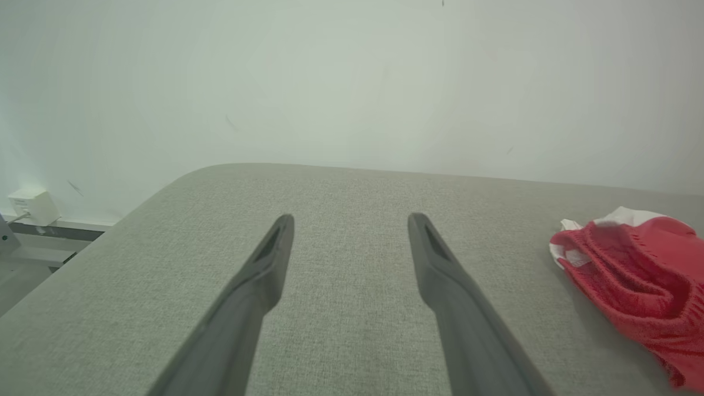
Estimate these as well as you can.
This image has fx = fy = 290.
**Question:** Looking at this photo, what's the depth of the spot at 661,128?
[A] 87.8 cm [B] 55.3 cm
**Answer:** [B]

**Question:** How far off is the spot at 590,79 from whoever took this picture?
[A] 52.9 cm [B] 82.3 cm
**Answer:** [A]

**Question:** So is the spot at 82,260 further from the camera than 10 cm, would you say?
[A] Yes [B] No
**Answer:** [A]

